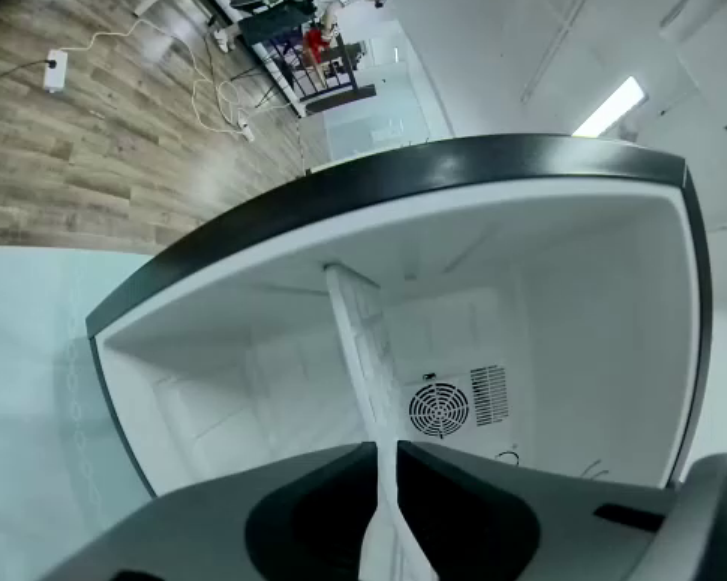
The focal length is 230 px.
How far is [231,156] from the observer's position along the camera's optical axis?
1.66 meters

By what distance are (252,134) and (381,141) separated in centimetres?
166.7

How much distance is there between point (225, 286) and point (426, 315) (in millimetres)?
230

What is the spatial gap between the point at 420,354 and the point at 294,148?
364.8 centimetres

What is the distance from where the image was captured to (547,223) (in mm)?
117

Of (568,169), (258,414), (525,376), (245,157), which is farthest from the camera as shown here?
(245,157)

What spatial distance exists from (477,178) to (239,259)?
3.96 inches

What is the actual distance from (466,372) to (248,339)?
31.1cm

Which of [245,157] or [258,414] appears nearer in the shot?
[258,414]

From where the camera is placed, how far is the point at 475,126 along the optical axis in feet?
8.19

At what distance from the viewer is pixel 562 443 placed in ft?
0.56

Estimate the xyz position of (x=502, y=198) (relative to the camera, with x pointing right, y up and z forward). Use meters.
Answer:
(0.052, 0.037, 0.076)

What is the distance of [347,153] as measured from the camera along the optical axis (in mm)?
3036

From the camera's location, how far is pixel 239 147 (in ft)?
5.82

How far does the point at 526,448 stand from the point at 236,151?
2.46 meters

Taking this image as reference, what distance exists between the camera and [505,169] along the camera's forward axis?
2.92 inches

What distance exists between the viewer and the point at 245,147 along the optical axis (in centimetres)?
186.7

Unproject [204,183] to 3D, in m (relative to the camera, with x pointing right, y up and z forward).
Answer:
(-1.065, 0.748, 1.345)

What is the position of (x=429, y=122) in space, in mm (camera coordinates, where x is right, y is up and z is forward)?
(836, 2335, 2729)

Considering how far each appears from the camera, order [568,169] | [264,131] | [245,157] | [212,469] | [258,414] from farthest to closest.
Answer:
[264,131] → [245,157] → [258,414] → [212,469] → [568,169]

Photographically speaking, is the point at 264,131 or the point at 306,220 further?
the point at 264,131

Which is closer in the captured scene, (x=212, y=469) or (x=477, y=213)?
(x=477, y=213)

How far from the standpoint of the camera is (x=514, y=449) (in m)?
0.24
